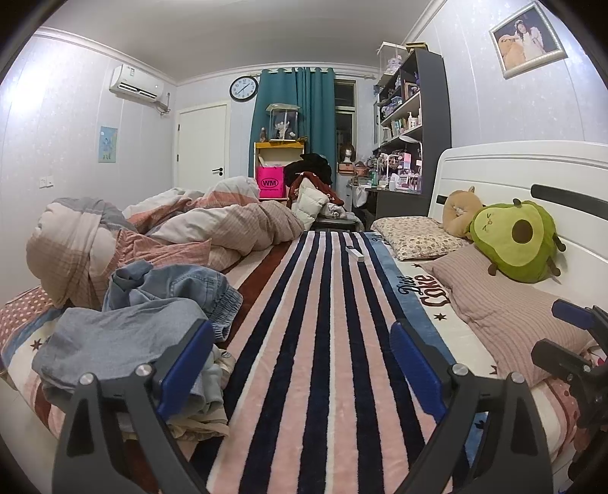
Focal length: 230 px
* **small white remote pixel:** (x=354, y=254)
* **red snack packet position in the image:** not in view
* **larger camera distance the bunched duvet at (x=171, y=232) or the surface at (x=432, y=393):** the bunched duvet at (x=171, y=232)
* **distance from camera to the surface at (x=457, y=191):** 102.2 centimeters
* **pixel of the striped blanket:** (x=323, y=342)
